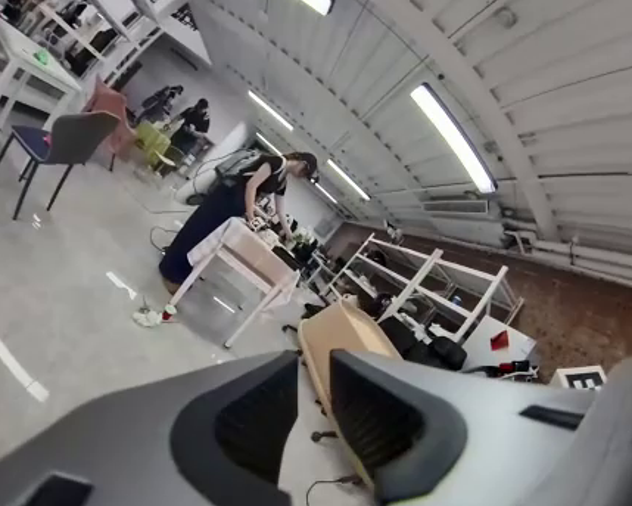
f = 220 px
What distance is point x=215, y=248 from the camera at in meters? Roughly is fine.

1.3 m

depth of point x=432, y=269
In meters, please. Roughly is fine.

3.0 m

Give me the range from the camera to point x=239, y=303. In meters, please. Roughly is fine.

2.2 m

